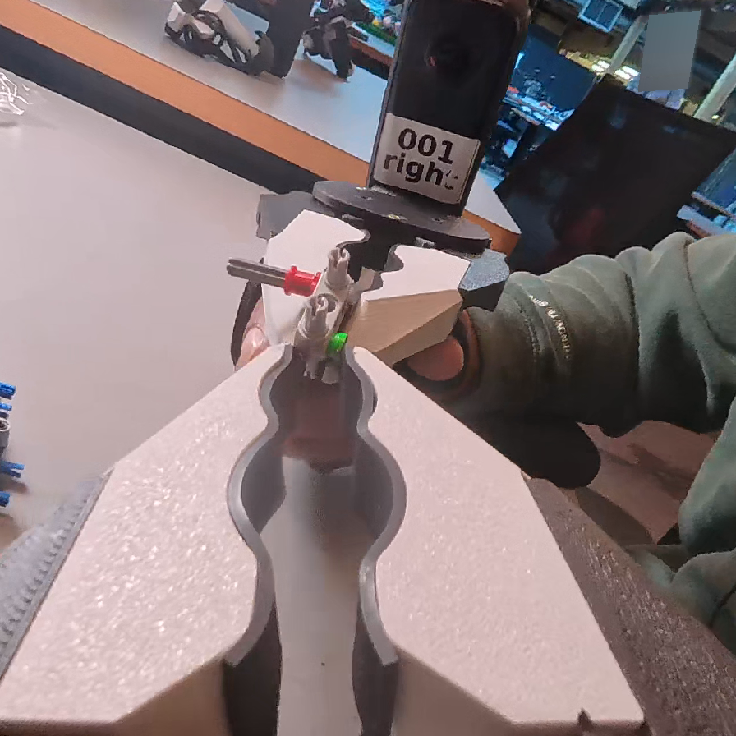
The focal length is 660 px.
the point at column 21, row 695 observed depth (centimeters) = 6
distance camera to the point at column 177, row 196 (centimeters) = 55
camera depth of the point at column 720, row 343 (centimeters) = 38
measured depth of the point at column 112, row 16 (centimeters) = 73
